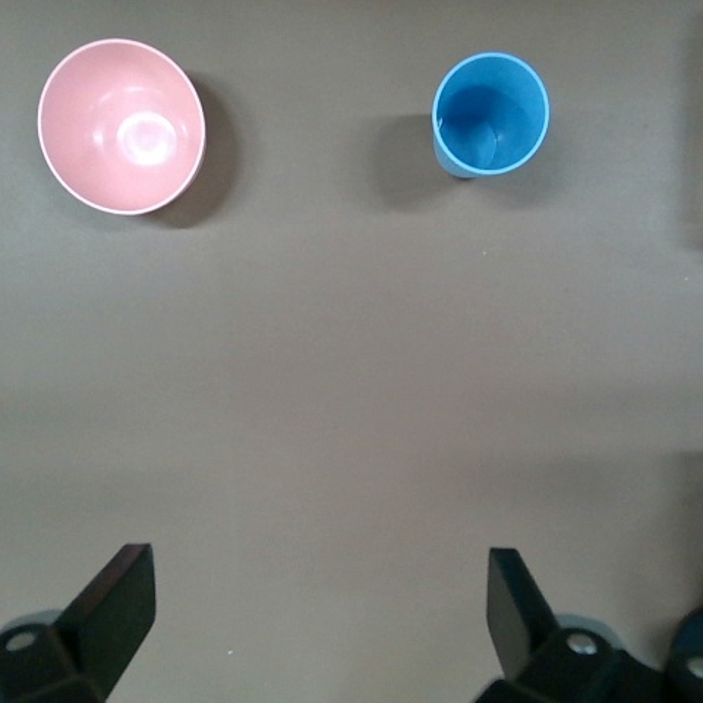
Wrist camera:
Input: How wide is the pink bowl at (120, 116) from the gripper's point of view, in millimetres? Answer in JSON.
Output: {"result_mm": 133}
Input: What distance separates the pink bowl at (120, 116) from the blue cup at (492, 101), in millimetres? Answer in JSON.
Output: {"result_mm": 320}
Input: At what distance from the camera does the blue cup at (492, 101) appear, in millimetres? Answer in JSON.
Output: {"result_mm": 464}
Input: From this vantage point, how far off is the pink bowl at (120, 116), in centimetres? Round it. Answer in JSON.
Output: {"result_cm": 49}
